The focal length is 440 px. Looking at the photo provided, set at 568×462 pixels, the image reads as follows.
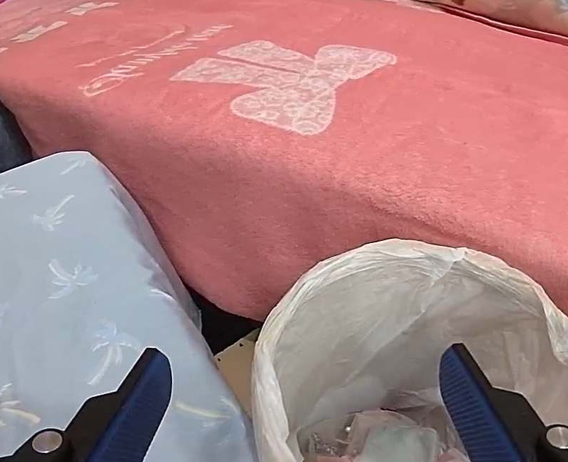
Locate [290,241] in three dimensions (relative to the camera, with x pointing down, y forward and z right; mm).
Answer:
(10, 420, 6)

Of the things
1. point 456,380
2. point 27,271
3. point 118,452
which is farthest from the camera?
point 27,271

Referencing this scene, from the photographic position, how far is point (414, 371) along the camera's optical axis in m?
0.412

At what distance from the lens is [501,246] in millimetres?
320

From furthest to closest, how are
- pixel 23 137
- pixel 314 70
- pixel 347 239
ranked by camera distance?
pixel 23 137 → pixel 314 70 → pixel 347 239

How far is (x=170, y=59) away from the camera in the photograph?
541 millimetres

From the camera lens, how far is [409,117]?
0.440 m

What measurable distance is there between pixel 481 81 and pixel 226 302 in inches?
17.53

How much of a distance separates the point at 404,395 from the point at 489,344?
135 millimetres

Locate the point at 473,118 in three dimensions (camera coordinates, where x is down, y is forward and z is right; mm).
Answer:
(-128, 447, 213)

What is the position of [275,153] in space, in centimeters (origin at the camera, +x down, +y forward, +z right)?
(-7.0, 39.1, -0.8)

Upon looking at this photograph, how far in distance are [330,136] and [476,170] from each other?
14.1 centimetres

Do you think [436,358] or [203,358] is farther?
[436,358]

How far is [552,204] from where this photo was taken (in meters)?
0.342

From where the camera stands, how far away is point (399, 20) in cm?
70.9

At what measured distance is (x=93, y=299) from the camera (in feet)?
1.003

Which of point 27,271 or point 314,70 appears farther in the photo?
point 314,70

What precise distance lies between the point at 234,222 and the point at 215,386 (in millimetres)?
213

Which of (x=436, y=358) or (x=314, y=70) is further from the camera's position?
(x=314, y=70)

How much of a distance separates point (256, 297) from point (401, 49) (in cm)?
41.7

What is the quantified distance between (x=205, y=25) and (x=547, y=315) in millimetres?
654

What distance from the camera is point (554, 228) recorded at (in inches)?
12.55

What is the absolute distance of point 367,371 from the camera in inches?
16.49
